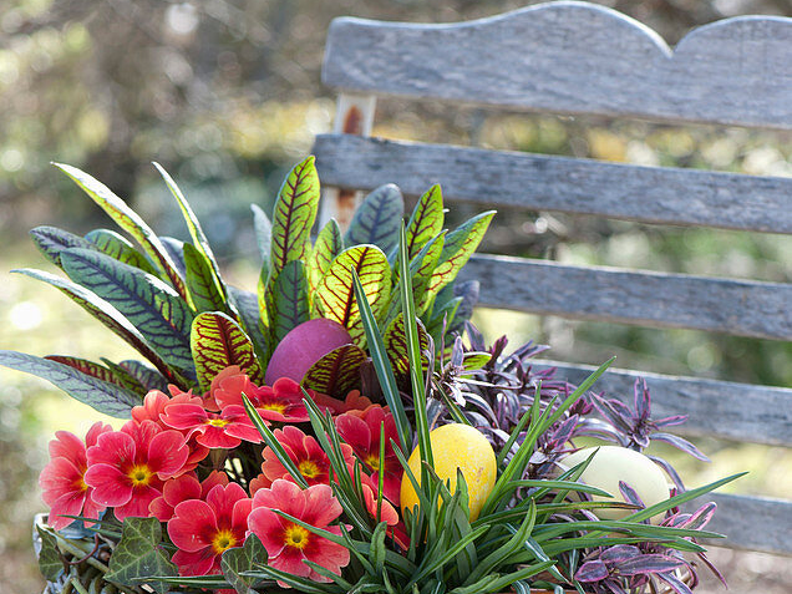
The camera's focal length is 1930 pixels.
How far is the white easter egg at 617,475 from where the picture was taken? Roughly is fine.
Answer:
98 centimeters
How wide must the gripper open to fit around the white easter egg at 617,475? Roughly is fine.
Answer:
4 centimeters
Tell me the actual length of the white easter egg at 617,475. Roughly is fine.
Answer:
6 centimeters
